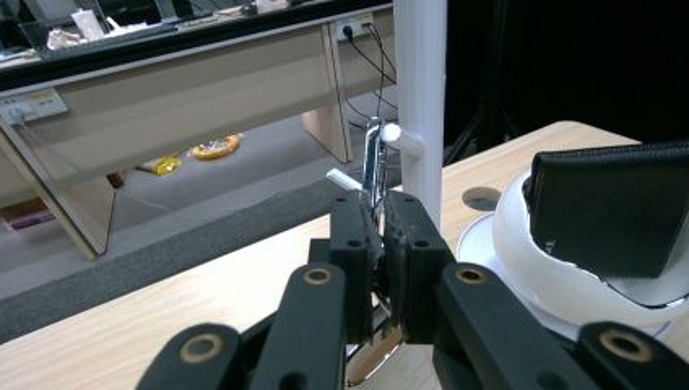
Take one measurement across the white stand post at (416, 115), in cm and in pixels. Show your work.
Actual span ≈ 2.1 cm
Endpoints: (398, 115), (442, 115)
Span in pixels = 442 − 398 = 44 px
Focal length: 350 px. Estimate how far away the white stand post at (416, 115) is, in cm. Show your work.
Distance from the camera = focal length × actual span / span in pixels = 350 × 2.1 / 44 = 16.7 cm
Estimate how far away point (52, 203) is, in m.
1.289
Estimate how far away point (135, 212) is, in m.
1.674
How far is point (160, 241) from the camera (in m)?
1.473
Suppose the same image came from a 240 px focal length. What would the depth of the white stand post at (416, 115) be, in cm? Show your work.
Distance from the camera = focal length × actual span / span in pixels = 240 × 2.1 / 44 = 11.5 cm
